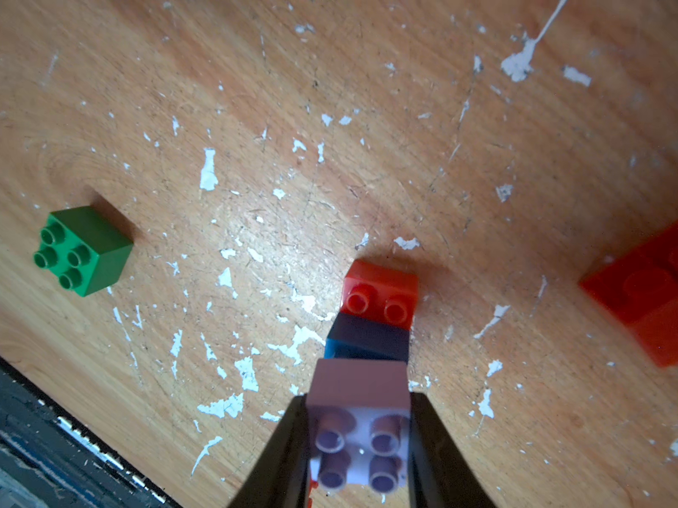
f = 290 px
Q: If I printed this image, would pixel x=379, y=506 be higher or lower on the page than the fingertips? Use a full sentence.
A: In the image, pixel x=379, y=506 appears lower than the fingertips.
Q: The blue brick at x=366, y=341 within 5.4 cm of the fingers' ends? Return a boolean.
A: True
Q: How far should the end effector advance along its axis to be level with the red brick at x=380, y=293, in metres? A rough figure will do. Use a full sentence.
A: In the gripper's forward direction, the gap from the tips to the red brick at x=380, y=293 measures 0.04 m.
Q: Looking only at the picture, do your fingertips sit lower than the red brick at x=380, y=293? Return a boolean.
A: True.
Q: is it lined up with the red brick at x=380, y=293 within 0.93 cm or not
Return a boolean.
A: False
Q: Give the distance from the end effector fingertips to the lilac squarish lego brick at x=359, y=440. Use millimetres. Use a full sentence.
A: The straight-line distance between the gripper tips and the lilac squarish lego brick at x=359, y=440 is 8 mm.
